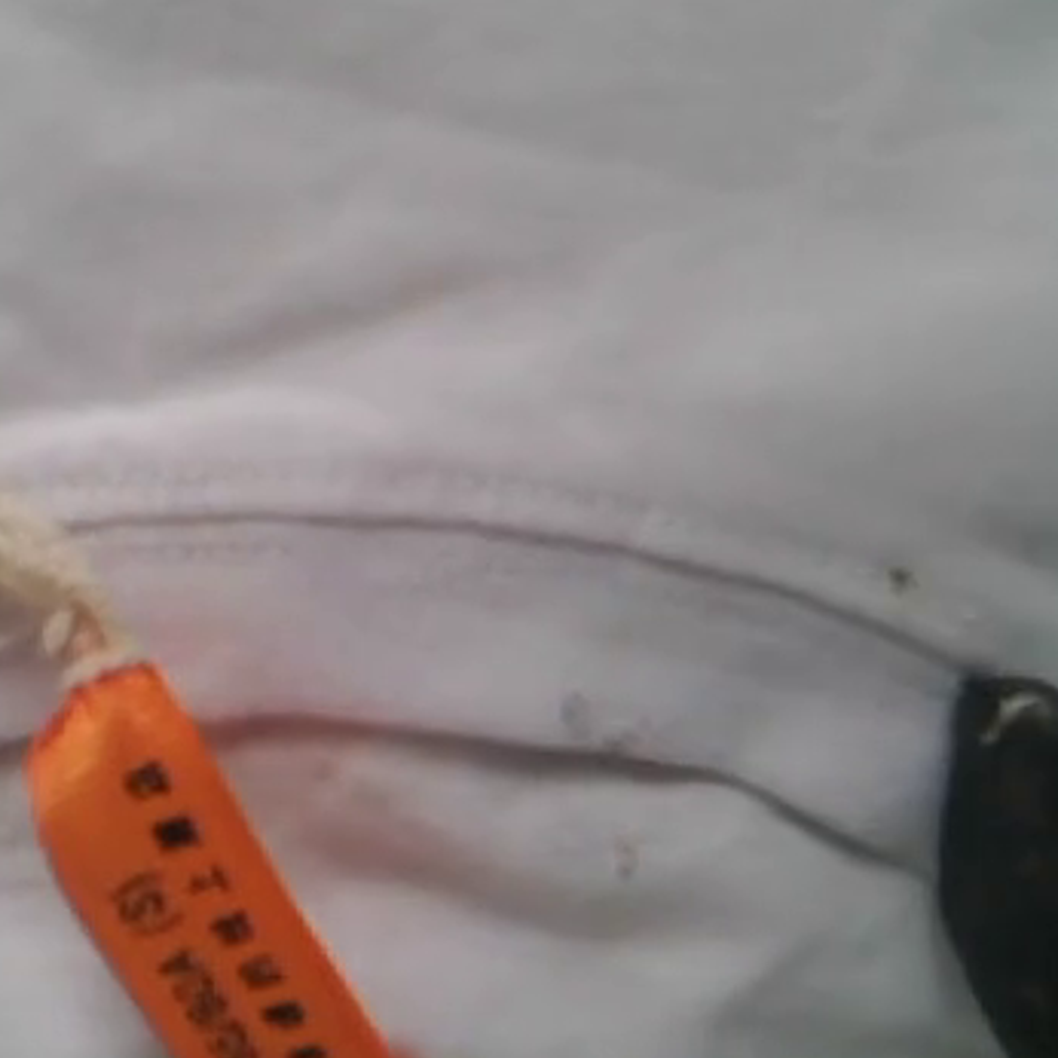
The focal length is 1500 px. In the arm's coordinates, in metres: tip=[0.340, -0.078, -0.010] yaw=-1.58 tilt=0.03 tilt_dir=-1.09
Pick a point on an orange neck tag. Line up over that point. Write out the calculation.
Orange neck tag: pixel (188, 937)
Where the gripper would land: (359, 778)
Offset right in the image: about -0.013 m
Offset up in the image: about -0.004 m
Image right, in the arm's axes = (cos(yaw), sin(yaw)) = (cos(-1.58), sin(-1.58)) = (-0.009, -1.000)
Image up, in the arm's axes = (-sin(yaw), cos(yaw)) = (1.000, -0.009)
Move = offset right * image right + offset up * image up = -0.013 * (-0.009, -1.000) + (-0.004) * (1.000, -0.009) = (-0.004, 0.013) m
New position = tip + move = (0.340, -0.078) + (-0.004, 0.013) = (0.336, -0.065) m
Distance to move = sqrt((-0.004)^2 + 0.013^2) = 0.014 m
Lined up before moving (within 0.02 m)? 0.014 < 0.02, so yes
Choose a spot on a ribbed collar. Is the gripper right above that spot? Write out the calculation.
Ribbed collar: pixel (652, 576)
Where the gripper would land: (359, 778)
Offset right in the image: about 0.023 m
Offset up in the image: about 0.017 m
Image right, in the arm's axes = (cos(yaw), sin(yaw)) = (cos(-1.58), sin(-1.58)) = (-0.009, -1.000)
Image up, in the arm's axes = (-sin(yaw), cos(yaw)) = (1.000, -0.009)
Move = offset right * image right + offset up * image up = 0.023 * (-0.009, -1.000) + 0.017 * (1.000, -0.009) = (0.017, -0.023) m
New position = tip + move = (0.340, -0.078) + (0.017, -0.023) = (0.357, -0.101) m
Distance to move = sqrt(0.017^2 + (-0.023)^2) = 0.029 m
Lined up (within 0.02 m)? 0.029 >= 0.02, so no
